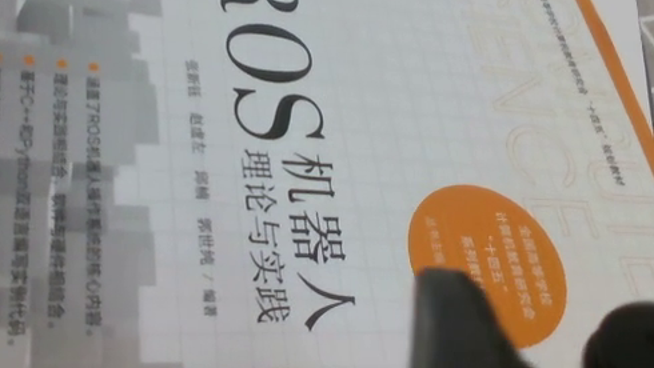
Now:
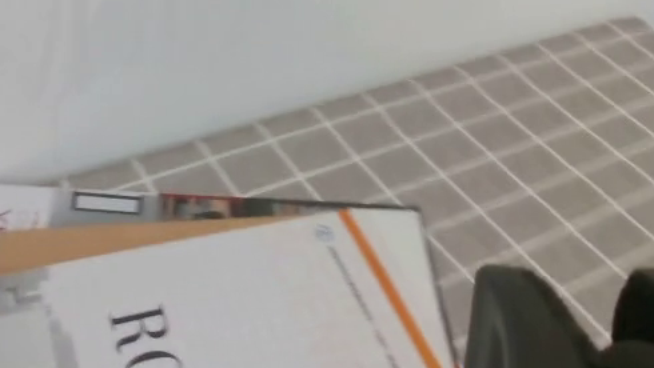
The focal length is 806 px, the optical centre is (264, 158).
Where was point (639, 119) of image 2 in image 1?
out of view
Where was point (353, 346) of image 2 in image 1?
[553, 114]
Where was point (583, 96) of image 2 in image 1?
out of view
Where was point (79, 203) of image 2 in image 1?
out of view
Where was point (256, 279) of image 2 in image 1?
out of view
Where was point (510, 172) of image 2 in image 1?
out of view
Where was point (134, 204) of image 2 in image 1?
out of view
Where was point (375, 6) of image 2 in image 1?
out of view
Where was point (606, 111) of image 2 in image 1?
out of view
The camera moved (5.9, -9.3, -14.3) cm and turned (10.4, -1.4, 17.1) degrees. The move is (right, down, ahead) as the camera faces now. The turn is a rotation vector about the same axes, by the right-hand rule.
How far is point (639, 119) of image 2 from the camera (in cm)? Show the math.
Match in image 1: out of view, so can't triangulate
Depth ≈ 63.8 cm
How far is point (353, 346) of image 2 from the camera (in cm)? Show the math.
Match in image 1: (553, 114)
Lens distortion: small
Without the rotation = (553, 114) rotated by (-10.4, 1.4, -17.1) degrees = (570, 172)
Disparity in x = 570 - 353 = 217 px
Pixels from centre = 570 - 264 = 306 px
Depth = (focal length * move right - pixels from centre * move ahead) / disparity = (806 * 5.9 - 306 * (-14.3)) / 217 = (4755.4 - (-4375.8)) / 217 = 9131.2 / 217 = 42.1 cm
